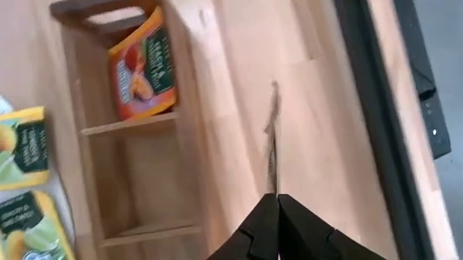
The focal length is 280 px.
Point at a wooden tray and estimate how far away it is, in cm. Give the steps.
Pixel: (174, 164)
Endpoints: (76, 131), (423, 127)
Apparent span = √((423 - 76)² + (131 - 127)²) = 347 px
Actual span ≈ 25.8 cm
Distance from the camera = focal length × actual span / apparent span = 280 × 25.8 / 347 = 20.8 cm
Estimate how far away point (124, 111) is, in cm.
21.9
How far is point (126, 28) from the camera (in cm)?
20.8
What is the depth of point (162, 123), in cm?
19.5
